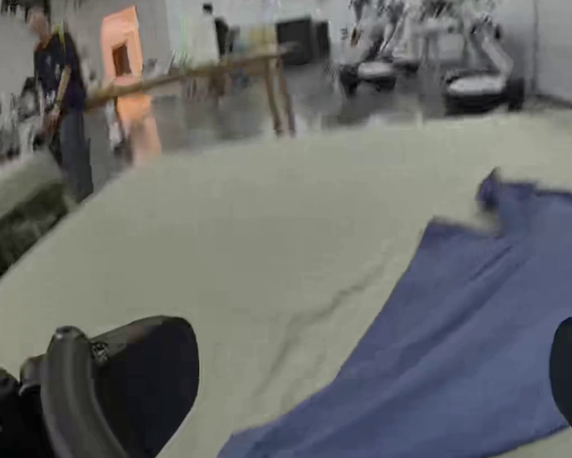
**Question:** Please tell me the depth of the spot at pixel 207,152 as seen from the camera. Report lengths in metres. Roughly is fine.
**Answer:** about 1.14 metres

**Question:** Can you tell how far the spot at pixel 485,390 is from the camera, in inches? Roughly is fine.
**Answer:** about 9 inches

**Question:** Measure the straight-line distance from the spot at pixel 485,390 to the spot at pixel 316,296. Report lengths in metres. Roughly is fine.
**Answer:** about 0.25 metres

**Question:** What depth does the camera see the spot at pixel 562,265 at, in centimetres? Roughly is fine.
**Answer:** about 32 centimetres

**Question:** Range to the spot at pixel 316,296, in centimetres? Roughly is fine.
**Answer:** about 43 centimetres

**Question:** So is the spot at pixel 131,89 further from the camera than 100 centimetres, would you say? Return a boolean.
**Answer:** true

